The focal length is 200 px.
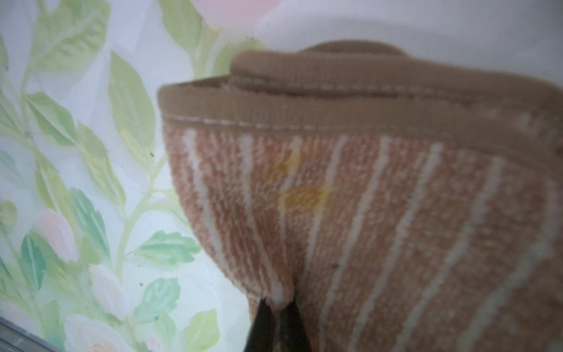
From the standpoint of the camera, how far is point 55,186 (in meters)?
0.126

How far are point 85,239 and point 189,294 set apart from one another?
80 millimetres

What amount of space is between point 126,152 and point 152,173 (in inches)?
0.67

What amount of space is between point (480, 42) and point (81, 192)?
0.661ft

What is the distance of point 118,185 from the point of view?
115 mm

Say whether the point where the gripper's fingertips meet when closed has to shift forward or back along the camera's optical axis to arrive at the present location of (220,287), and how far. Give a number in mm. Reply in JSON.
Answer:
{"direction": "forward", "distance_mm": 26}

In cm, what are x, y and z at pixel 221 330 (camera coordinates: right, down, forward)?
(-3.7, 9.3, 13.2)

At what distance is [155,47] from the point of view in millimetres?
87

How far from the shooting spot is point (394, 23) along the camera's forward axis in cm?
6.6

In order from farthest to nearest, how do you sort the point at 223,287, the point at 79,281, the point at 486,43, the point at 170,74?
the point at 79,281 > the point at 223,287 > the point at 170,74 > the point at 486,43

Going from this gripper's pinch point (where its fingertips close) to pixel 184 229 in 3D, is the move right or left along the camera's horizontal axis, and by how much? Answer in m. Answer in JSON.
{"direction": "left", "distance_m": 0.055}

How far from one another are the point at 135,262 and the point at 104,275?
34 millimetres

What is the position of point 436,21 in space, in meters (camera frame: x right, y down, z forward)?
(0.051, -0.047, 0.063)

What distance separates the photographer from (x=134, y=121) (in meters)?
0.100

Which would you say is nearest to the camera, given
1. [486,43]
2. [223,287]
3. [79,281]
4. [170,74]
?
[486,43]

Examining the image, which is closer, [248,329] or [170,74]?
[170,74]

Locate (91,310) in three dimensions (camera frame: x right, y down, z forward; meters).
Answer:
(-0.148, 0.097, 0.157)

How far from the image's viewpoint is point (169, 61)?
0.287ft

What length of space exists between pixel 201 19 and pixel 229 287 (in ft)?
0.416

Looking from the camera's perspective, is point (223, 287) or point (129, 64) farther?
point (223, 287)

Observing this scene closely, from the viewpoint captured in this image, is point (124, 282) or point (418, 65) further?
point (124, 282)

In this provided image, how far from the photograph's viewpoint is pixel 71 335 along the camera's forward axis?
176 mm

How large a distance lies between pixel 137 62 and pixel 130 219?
0.083 metres

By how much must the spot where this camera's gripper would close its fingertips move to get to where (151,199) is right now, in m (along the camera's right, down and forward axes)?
(-0.073, -0.041, 0.018)

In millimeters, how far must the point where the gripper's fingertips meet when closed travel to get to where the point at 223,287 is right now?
43

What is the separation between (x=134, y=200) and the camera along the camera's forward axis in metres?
0.115

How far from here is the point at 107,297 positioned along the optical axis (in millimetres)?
147
